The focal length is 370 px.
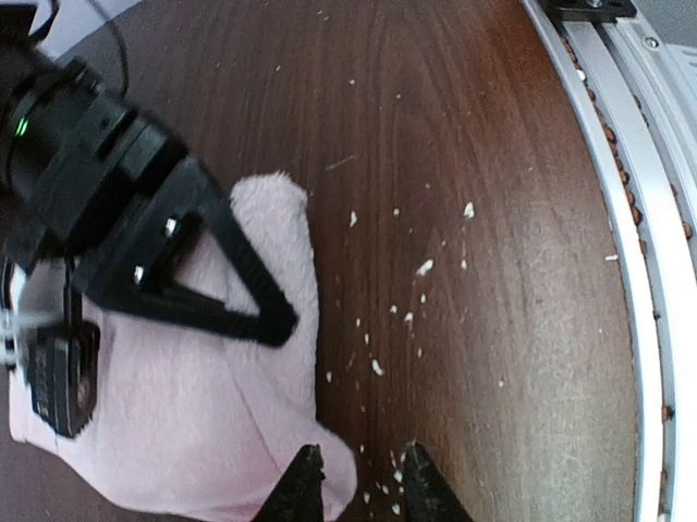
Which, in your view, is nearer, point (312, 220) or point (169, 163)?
point (169, 163)

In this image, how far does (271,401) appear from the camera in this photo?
0.144 m

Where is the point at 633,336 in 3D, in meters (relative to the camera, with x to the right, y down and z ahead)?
(0.117, 0.027, 0.124)

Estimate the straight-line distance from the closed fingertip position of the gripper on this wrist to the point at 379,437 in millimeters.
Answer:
50

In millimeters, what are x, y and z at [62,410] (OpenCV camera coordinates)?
(-126, 59, 114)

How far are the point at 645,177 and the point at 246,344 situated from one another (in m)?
0.203

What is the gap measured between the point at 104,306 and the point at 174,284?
40 mm

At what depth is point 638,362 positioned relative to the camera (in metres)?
0.120

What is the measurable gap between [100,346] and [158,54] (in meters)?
0.273

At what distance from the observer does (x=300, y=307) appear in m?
0.149

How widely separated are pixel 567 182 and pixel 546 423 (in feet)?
0.353

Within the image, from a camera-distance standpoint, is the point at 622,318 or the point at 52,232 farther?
the point at 622,318

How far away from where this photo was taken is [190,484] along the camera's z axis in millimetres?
138

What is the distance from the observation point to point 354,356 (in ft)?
0.500

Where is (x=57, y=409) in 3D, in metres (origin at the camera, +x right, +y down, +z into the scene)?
(-0.128, 0.059, 0.113)

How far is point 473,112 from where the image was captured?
6.69 inches

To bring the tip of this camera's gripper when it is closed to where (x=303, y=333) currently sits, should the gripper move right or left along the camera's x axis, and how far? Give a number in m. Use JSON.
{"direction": "left", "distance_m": 0.024}

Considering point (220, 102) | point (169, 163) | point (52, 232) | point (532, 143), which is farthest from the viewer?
point (220, 102)

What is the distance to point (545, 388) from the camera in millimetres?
129

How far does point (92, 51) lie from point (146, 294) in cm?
45.8

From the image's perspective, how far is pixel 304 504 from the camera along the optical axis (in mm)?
65

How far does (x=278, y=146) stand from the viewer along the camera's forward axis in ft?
0.634

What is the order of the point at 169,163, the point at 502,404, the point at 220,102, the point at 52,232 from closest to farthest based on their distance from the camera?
1. the point at 52,232
2. the point at 169,163
3. the point at 502,404
4. the point at 220,102

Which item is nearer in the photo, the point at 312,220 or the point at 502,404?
the point at 502,404

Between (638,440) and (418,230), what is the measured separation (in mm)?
136

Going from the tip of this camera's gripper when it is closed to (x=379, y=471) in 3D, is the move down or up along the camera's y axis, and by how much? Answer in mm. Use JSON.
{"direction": "down", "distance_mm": 30}

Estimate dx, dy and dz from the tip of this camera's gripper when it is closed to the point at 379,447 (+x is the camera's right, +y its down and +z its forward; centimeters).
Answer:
(0.8, 1.9, 4.6)
